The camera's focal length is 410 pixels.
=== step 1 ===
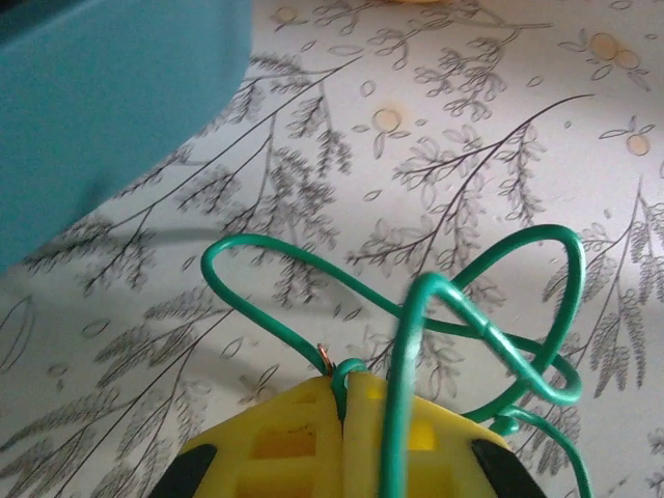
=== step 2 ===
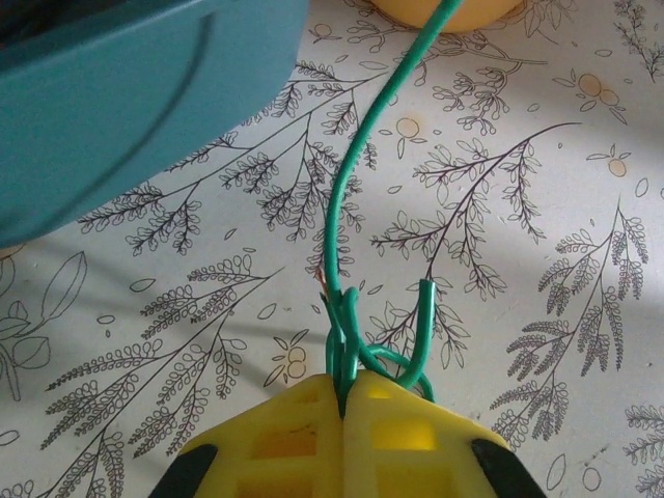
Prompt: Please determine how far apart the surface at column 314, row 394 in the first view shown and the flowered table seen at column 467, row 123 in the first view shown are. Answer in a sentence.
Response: The flowered table seen at column 467, row 123 in the first view shown lies at a distance from the surface at column 314, row 394 in the first view shown of about 0.103 metres.

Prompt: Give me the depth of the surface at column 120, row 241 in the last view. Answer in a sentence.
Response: The distance between the lens and the surface at column 120, row 241 in the last view is 0.120 metres.

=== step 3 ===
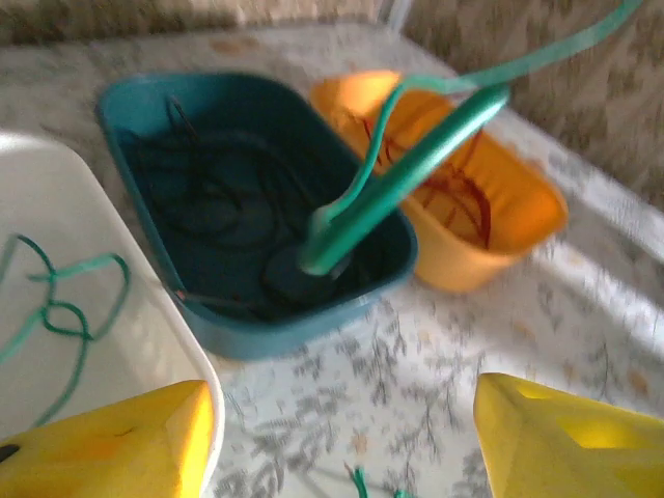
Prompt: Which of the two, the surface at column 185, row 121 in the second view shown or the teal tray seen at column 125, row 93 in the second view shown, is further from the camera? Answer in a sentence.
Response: Between the surface at column 185, row 121 in the second view shown and the teal tray seen at column 125, row 93 in the second view shown, the more distant from the lens is the surface at column 185, row 121 in the second view shown.

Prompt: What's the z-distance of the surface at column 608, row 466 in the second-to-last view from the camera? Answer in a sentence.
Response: In camera coordinates, the surface at column 608, row 466 in the second-to-last view has a depth of 0.121 metres.

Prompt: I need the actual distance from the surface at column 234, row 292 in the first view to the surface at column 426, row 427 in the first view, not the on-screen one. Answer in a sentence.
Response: The straight-line distance between the surface at column 234, row 292 in the first view and the surface at column 426, row 427 in the first view is 0.065 metres.

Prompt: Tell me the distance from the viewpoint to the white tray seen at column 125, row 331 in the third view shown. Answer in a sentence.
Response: The white tray seen at column 125, row 331 in the third view shown is at a depth of 0.243 metres.

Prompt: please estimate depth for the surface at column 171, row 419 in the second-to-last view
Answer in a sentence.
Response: Seen from the camera, the surface at column 171, row 419 in the second-to-last view lies at a depth of 0.106 metres.

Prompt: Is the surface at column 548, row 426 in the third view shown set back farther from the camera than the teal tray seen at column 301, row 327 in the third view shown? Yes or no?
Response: no

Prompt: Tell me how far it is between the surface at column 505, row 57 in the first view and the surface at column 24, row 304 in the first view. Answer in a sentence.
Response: A string stretched from the surface at column 505, row 57 in the first view to the surface at column 24, row 304 in the first view would measure 0.173 metres.

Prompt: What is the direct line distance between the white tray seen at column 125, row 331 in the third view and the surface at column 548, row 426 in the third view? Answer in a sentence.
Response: The real-world distance between the white tray seen at column 125, row 331 in the third view and the surface at column 548, row 426 in the third view is approximately 0.240 metres.

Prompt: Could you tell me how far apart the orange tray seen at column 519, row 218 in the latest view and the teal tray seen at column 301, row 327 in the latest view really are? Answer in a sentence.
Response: Taking depth into account, the orange tray seen at column 519, row 218 in the latest view and the teal tray seen at column 301, row 327 in the latest view are 0.278 metres apart.

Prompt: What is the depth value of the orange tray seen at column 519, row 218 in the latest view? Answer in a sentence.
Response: From the lens, the orange tray seen at column 519, row 218 in the latest view is about 0.399 metres away.

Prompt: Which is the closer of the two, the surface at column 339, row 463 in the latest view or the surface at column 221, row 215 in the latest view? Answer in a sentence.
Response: Of the surface at column 339, row 463 in the latest view and the surface at column 221, row 215 in the latest view, the shallower in depth is the surface at column 339, row 463 in the latest view.

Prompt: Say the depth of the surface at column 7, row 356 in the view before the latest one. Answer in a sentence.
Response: From the lens, the surface at column 7, row 356 in the view before the latest one is about 0.105 metres away.

